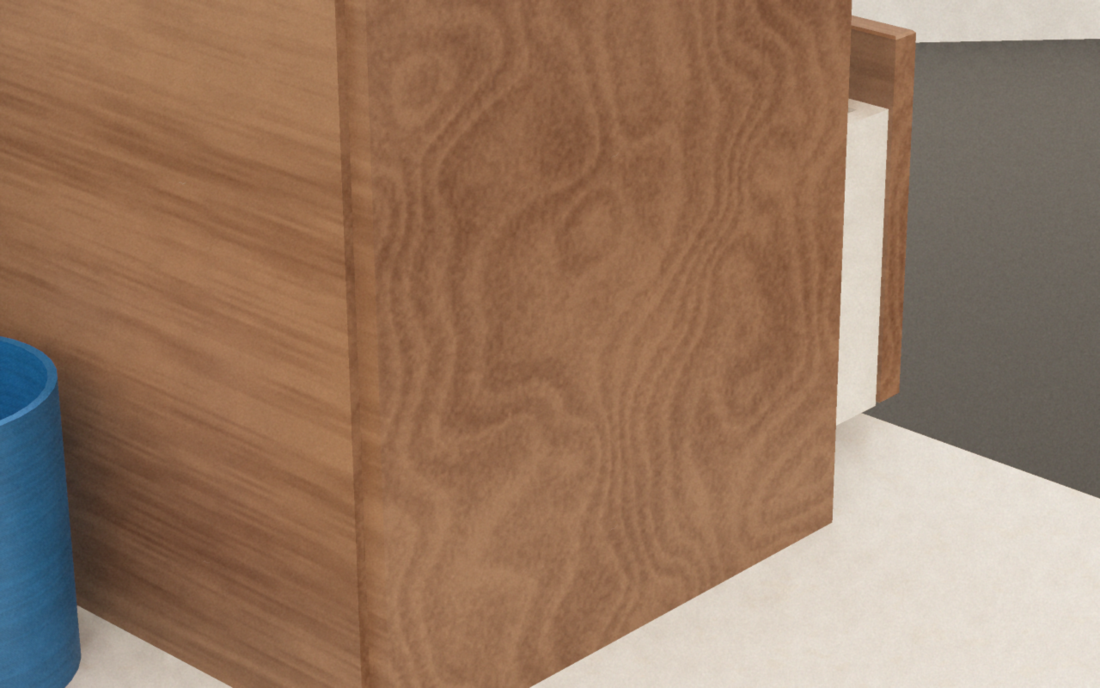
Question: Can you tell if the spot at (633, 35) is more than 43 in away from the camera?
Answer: No

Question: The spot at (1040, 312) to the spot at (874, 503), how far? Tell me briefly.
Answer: Close to 98.1 in.

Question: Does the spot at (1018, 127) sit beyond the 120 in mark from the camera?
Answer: Yes

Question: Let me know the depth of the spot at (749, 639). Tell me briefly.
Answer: About 36.0 in from the camera.

